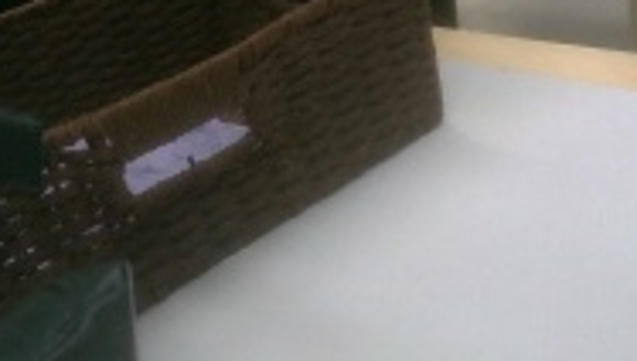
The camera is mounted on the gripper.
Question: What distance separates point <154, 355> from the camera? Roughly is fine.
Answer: 0.37 metres

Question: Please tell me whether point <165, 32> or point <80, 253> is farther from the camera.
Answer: point <165, 32>

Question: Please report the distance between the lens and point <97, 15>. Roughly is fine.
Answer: 0.61 metres

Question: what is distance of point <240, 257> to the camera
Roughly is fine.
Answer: 0.43 metres

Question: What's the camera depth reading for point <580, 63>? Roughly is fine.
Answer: 0.60 metres

